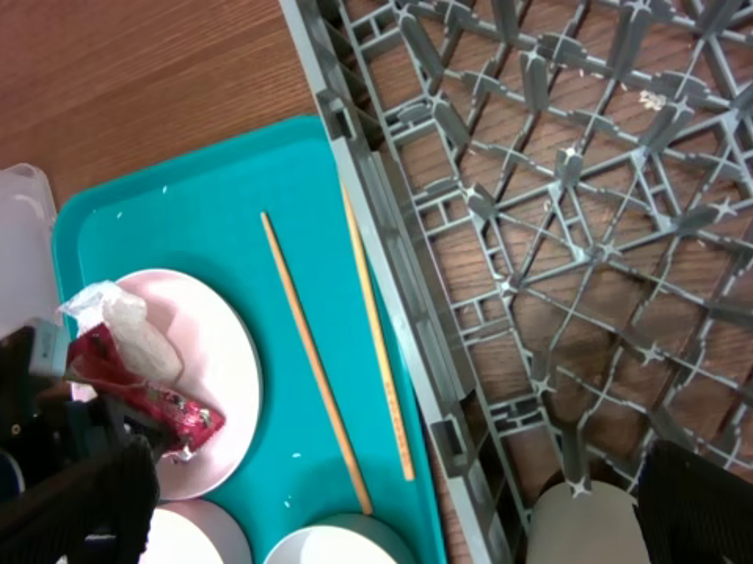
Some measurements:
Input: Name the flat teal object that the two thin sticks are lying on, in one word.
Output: Tray
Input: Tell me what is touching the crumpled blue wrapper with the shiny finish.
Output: The shiny crumpled wrapper is red, not blue; it's on a pale pink plate.
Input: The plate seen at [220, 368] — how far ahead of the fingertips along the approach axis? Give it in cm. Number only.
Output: 26.9
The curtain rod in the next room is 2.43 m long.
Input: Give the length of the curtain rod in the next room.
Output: 2.43 m
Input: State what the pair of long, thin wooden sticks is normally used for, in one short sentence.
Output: They look like chopsticks, which are used for picking up food.
